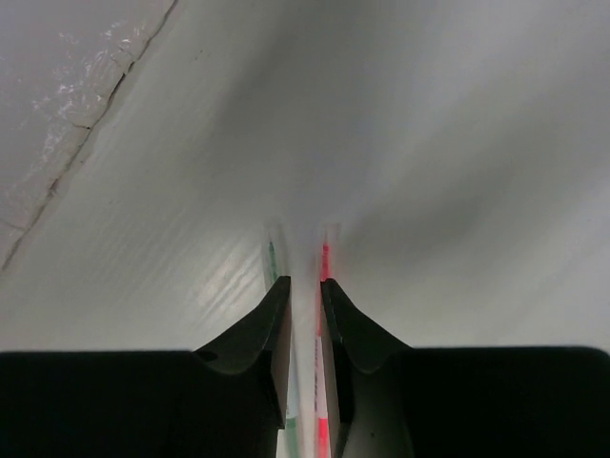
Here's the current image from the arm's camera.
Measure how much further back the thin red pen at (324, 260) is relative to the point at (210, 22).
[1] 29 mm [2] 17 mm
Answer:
1
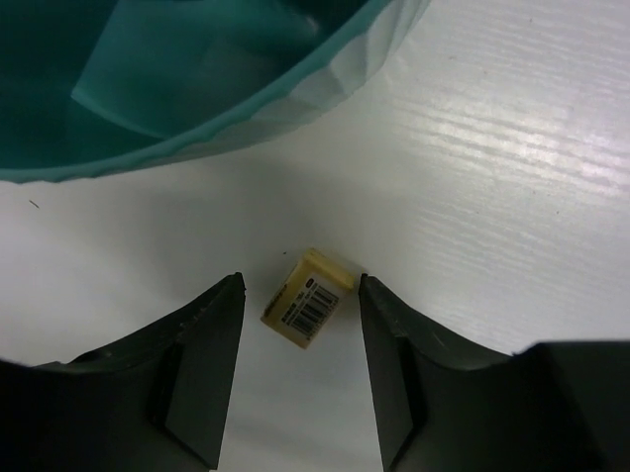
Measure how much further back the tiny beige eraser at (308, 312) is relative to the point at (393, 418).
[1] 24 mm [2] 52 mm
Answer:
2
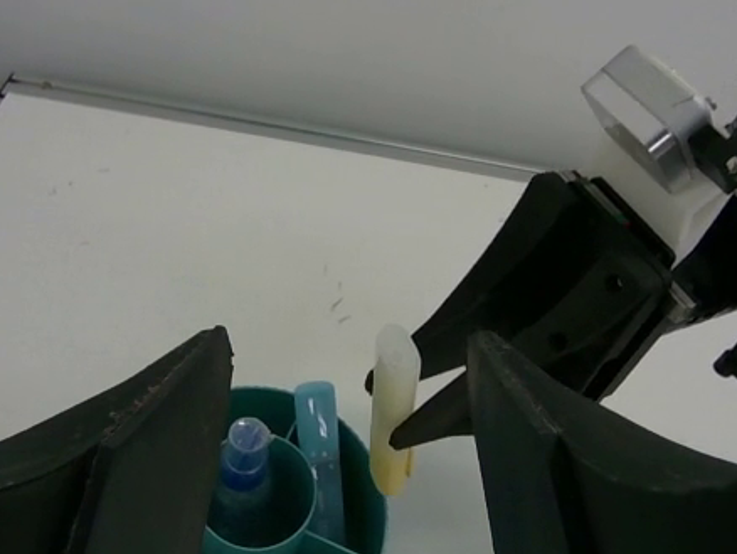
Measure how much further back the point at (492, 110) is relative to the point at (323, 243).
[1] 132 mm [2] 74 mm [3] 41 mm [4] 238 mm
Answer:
1
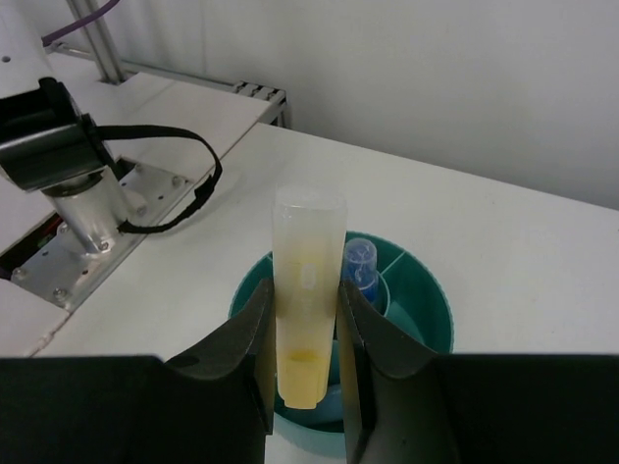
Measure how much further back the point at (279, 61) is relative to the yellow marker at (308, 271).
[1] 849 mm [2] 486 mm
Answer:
2
